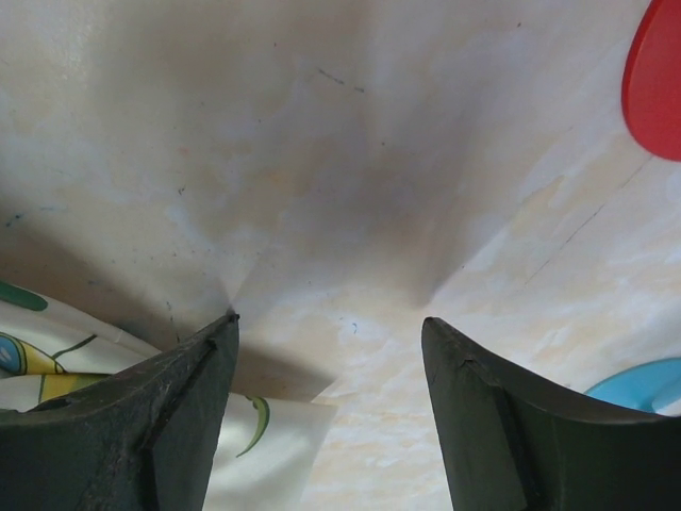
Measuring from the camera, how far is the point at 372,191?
4.58 inches

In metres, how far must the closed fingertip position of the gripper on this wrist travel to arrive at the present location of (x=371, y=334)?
0.026

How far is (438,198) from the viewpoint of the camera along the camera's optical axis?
0.399 feet

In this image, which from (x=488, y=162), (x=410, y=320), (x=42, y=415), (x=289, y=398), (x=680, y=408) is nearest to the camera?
(x=42, y=415)

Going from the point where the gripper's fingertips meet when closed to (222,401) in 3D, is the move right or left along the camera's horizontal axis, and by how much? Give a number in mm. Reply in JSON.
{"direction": "left", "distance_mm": 32}

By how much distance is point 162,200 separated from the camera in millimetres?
110

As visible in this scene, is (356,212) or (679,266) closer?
(356,212)

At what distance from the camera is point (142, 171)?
4.05 inches

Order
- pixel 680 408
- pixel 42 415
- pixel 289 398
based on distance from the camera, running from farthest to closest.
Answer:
pixel 680 408 → pixel 289 398 → pixel 42 415

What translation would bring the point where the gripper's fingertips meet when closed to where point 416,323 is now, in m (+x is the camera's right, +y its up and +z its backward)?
(0.034, -0.005, -0.015)

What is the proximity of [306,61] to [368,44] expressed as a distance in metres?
0.014

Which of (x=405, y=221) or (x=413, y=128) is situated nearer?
(x=413, y=128)

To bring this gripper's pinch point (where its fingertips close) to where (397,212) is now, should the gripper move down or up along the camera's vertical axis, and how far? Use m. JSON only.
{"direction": "up", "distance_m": 0.034}

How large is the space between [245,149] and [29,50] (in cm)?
4.6

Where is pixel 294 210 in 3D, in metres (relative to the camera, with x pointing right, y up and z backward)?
(-0.013, 0.014, -0.118)

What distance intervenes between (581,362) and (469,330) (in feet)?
0.266

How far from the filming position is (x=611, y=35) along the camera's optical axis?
0.309ft

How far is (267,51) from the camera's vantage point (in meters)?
0.087

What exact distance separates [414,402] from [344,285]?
0.104 metres

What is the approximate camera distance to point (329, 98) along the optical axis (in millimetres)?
96

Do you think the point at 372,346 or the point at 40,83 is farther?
the point at 372,346

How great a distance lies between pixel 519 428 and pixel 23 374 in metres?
0.132

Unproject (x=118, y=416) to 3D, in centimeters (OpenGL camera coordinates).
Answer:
(-3.5, -2.5, -6.6)

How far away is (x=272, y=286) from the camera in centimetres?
13.9

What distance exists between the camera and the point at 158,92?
90 millimetres

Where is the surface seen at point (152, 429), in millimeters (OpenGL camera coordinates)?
(-36, -32, -78)

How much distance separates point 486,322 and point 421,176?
0.275ft
